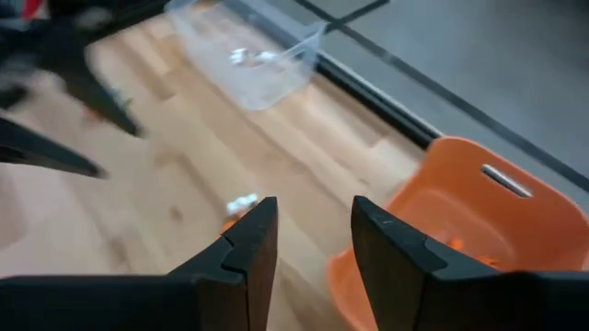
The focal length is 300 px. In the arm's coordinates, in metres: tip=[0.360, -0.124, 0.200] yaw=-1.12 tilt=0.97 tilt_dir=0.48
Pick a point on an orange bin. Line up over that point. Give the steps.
Orange bin: pixel (471, 200)
Going straight down, the gripper lands at: (314, 309)
Gap right in the image ~ 0.171 m
Gap up in the image ~ 0.101 m
Image right, in the arm's axes = (cos(yaw), sin(yaw)) = (cos(-1.12), sin(-1.12)) = (0.436, -0.900)
Image up, in the arm's axes = (-sin(yaw), cos(yaw)) = (0.900, 0.436)
Move = gap right * image right + gap up * image up = 0.171 * (0.436, -0.900) + 0.101 * (0.900, 0.436) = (0.165, -0.110) m
New position = tip + move = (0.360, -0.124) + (0.165, -0.110) = (0.525, -0.234) m
Distance to move = sqrt(0.165**2 + (-0.110)**2) = 0.198 m
Lined up before moving (within 0.02 m)? 0.198 >= 0.02, so no
